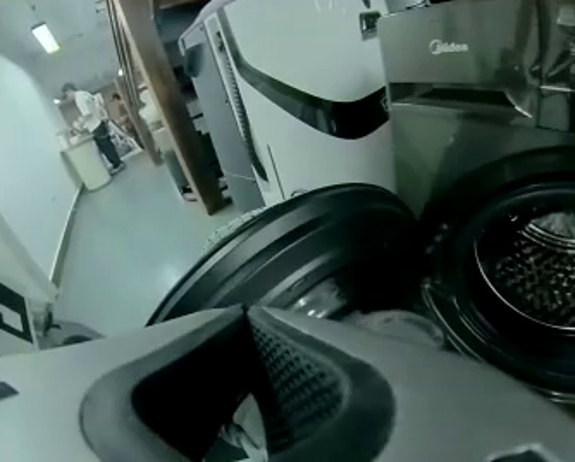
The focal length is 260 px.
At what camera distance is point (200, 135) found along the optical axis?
62.74 inches

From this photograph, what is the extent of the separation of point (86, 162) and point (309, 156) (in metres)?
3.73

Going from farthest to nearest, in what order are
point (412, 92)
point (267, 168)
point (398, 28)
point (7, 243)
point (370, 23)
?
point (7, 243) > point (267, 168) > point (370, 23) > point (412, 92) > point (398, 28)

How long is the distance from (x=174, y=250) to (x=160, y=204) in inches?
31.27

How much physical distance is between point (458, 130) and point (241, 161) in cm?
76.4

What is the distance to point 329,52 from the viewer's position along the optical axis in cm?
55.7

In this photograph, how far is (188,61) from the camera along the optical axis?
0.78m

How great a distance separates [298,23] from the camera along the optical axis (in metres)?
0.52

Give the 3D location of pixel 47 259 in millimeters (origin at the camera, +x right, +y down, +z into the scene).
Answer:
(-2029, 346, 1715)

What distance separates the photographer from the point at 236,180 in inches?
42.07

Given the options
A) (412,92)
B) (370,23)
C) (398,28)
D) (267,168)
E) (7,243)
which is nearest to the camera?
(398,28)

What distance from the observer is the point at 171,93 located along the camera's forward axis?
1.30m

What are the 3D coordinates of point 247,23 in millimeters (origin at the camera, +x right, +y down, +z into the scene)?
(-90, -544, 548)

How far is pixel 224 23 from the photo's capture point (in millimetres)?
578

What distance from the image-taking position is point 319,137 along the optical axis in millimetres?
678

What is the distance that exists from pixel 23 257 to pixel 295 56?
7.117ft

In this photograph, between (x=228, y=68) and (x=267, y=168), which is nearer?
(x=228, y=68)

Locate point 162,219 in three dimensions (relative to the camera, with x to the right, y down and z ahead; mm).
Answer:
(-1007, -66, 1971)

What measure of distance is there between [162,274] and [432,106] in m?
1.55

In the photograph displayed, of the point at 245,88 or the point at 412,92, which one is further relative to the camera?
the point at 245,88

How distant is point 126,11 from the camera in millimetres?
936

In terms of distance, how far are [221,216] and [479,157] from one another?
1601 mm

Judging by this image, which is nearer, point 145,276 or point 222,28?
point 222,28
